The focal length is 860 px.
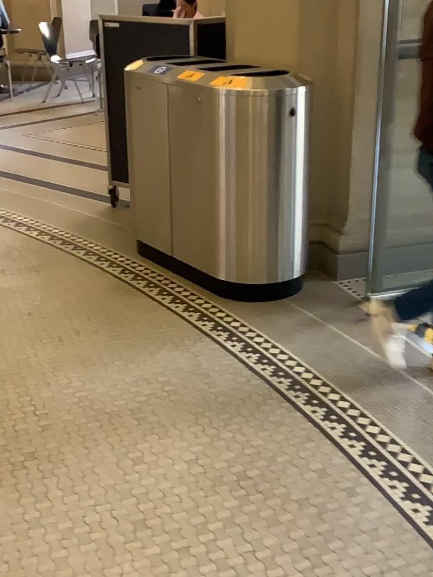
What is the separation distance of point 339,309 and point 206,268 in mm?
650

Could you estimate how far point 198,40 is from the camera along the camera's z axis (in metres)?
4.73

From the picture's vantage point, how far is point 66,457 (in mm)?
2759

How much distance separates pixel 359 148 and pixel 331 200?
1.07 feet

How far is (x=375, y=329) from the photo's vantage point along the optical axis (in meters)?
3.64

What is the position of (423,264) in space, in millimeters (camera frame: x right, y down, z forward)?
(1054, -120, 4347)

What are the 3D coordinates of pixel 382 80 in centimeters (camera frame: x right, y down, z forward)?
(79, -98, 400)

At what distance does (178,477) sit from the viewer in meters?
2.65

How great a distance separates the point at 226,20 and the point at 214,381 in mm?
2214

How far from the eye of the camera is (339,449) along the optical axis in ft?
9.13

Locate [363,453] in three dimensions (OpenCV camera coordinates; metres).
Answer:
(0.47, 0.53, 2.76)

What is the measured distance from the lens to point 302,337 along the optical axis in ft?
11.8

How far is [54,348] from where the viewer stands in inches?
139

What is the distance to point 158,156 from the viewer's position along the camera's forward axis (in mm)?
4116

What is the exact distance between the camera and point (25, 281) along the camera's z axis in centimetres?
426
